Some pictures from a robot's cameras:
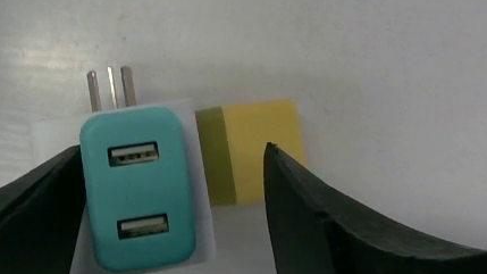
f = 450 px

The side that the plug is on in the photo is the left.
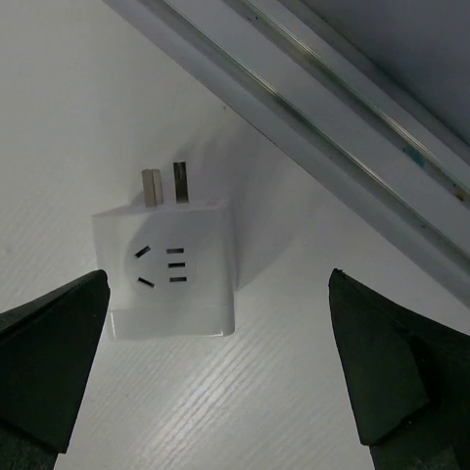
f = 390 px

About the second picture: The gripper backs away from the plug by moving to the right.
